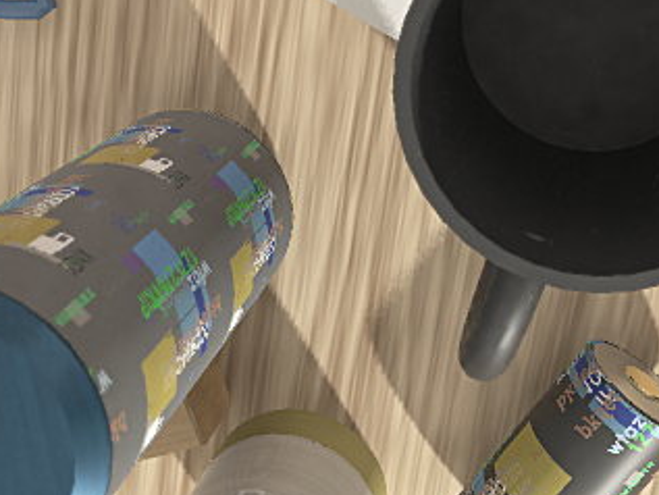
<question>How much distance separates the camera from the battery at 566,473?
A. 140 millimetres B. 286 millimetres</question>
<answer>B</answer>
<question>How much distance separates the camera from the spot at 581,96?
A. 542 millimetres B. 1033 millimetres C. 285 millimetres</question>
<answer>C</answer>
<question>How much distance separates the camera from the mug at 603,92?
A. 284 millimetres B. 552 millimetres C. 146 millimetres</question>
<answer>A</answer>
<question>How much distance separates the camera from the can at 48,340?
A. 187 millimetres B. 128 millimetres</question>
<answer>A</answer>
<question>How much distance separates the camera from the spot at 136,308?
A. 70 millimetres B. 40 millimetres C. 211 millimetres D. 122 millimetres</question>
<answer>C</answer>
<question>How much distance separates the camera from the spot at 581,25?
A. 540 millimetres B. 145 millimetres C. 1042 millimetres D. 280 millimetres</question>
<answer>D</answer>
